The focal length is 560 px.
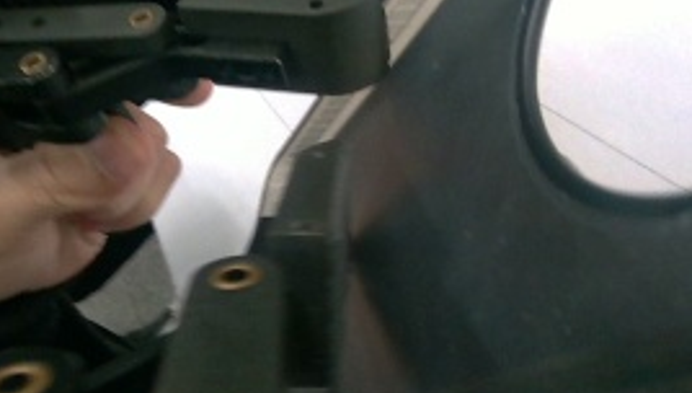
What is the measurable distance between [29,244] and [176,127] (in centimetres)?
25.2

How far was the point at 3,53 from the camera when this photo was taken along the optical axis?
0.114m

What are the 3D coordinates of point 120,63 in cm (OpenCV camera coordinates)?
(-4.6, -2.7, 11.5)

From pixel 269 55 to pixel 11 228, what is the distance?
10.0cm

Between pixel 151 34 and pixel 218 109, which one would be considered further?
pixel 218 109

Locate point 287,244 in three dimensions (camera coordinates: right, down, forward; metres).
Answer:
(-0.008, 0.007, 0.080)

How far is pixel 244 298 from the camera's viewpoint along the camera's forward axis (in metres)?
0.069

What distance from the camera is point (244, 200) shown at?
1.077ft

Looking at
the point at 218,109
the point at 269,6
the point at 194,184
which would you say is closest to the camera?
the point at 269,6

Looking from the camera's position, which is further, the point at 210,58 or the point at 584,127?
the point at 584,127

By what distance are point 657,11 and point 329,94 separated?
0.603ft

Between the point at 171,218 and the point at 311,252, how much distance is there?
30.0 centimetres

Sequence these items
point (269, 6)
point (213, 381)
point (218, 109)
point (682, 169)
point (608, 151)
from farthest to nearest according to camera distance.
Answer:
point (218, 109) > point (608, 151) > point (682, 169) > point (269, 6) > point (213, 381)

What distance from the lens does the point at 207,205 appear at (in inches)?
13.64

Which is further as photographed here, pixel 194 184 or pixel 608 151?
pixel 194 184

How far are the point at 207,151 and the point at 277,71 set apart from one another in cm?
27.5

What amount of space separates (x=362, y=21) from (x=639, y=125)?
0.150 metres

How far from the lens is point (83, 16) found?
0.381 ft

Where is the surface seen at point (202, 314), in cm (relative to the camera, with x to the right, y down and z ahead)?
(-1.6, 1.3, 6.6)

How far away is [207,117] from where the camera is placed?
0.400 m

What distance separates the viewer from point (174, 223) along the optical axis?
357 millimetres

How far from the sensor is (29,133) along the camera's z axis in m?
0.122

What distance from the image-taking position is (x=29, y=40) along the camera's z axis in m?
0.114
